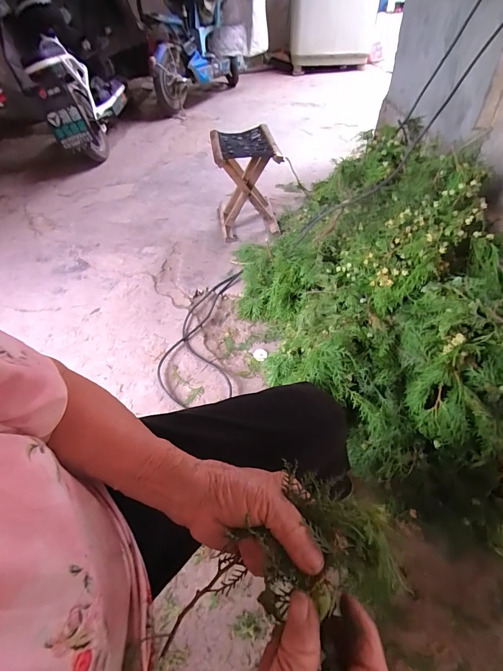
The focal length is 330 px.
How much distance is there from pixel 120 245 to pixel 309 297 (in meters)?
0.81

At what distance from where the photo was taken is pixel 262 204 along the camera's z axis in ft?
4.57

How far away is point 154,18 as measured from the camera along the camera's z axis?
182.2cm

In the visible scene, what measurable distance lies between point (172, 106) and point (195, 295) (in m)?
1.87

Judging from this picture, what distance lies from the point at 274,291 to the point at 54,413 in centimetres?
87.8

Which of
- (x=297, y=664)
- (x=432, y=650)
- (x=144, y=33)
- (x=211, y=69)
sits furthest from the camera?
(x=211, y=69)

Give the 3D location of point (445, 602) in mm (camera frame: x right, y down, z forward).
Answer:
(350, 483, 590)

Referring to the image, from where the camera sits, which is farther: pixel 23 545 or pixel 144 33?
pixel 144 33

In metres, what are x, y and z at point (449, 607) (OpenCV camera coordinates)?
(0.355, 0.488, 0.587)

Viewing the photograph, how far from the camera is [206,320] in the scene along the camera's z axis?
1071mm

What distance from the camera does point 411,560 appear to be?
24.54 inches

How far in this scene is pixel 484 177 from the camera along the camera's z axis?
856mm

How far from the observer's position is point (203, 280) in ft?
3.79

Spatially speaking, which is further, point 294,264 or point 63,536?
point 294,264

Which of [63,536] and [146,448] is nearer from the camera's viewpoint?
[63,536]

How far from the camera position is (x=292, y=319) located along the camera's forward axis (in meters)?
1.05

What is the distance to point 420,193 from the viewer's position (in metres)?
0.89

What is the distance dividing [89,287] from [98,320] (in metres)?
0.17

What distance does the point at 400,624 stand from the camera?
55.8 cm

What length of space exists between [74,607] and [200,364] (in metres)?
0.74

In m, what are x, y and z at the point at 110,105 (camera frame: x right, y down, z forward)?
(-0.800, -1.305, 1.856)

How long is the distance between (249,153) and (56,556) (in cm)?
120.6

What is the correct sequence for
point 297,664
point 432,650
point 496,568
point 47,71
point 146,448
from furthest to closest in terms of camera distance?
point 47,71 → point 496,568 → point 432,650 → point 146,448 → point 297,664
